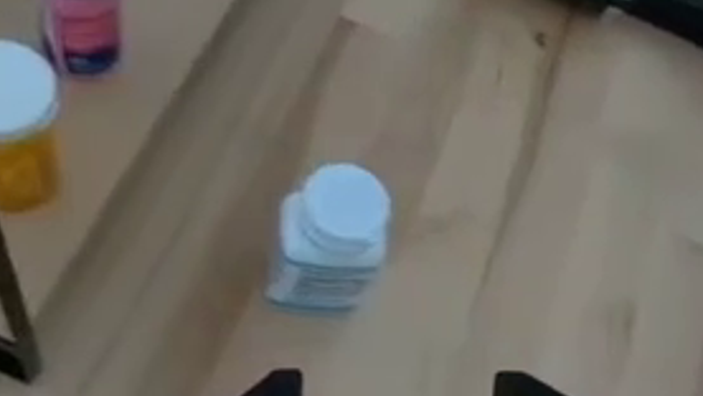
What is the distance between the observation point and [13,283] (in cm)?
29.2

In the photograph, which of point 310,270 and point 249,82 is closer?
point 310,270

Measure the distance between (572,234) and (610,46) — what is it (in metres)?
0.162

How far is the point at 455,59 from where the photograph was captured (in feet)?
1.768

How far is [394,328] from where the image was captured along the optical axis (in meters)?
0.429

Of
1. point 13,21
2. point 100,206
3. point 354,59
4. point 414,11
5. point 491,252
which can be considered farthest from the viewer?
point 414,11

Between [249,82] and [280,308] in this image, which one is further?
[249,82]

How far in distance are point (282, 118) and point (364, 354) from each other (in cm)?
15.0

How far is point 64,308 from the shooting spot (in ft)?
1.292

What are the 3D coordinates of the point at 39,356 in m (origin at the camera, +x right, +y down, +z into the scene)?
(-0.141, 0.071, 0.362)

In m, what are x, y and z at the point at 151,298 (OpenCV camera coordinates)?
(-0.100, 0.050, 0.407)

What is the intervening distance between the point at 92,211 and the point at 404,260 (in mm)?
169

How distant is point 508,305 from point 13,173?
0.862 feet

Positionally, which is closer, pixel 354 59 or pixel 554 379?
pixel 554 379

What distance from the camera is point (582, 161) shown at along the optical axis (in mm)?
520

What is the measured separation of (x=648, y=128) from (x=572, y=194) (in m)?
0.086

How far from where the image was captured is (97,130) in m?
0.398

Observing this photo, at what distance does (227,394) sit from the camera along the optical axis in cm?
39.0

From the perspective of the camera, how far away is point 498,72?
54.3 centimetres

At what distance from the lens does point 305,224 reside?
365 millimetres

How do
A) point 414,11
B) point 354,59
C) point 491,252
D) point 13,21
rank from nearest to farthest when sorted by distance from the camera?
1. point 13,21
2. point 491,252
3. point 354,59
4. point 414,11

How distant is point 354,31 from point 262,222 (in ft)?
0.507

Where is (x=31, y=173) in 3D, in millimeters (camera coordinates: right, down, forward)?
(-135, -10, 347)
